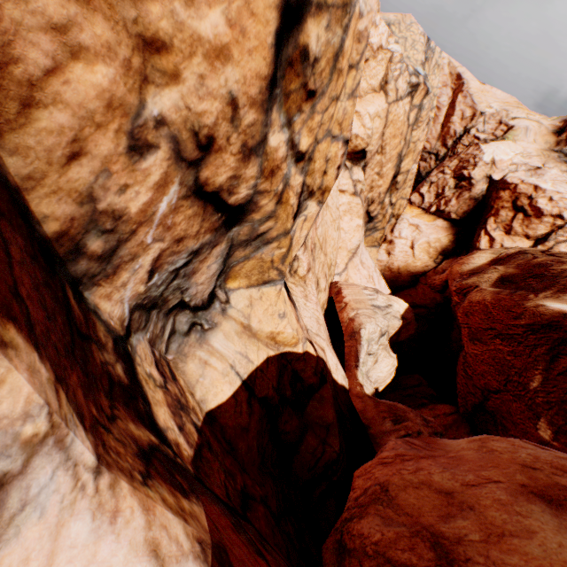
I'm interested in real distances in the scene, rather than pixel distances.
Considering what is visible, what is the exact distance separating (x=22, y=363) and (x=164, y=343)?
614 centimetres

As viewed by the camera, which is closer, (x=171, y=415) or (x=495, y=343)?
(x=171, y=415)

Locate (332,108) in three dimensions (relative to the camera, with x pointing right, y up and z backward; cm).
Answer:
(138, 492, -797)

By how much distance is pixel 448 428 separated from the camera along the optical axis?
60.8 feet

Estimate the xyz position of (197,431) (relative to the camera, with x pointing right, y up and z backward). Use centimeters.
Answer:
(-216, -371, -709)

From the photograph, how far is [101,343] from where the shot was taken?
201 inches

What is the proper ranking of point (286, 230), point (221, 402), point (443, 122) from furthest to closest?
point (443, 122)
point (286, 230)
point (221, 402)

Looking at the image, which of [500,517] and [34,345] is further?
[500,517]

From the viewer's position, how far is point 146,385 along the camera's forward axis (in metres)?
6.19

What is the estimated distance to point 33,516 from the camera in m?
2.31

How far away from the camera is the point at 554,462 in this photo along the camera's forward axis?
623 centimetres

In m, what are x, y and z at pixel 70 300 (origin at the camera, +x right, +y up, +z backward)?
(-3.21, -0.26, -4.28)

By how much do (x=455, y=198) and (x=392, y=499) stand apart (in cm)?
3698

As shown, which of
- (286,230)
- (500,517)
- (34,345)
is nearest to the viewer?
(34,345)

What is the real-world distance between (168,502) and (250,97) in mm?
6791

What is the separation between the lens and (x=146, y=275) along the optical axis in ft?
20.7

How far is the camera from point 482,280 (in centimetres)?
1909

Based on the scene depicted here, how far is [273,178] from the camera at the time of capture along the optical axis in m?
7.77

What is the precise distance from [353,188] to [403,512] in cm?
2292

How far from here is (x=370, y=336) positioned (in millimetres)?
17219

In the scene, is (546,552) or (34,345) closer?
(34,345)

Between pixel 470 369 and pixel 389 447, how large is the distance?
11804 millimetres

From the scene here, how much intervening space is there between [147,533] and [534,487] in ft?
23.0
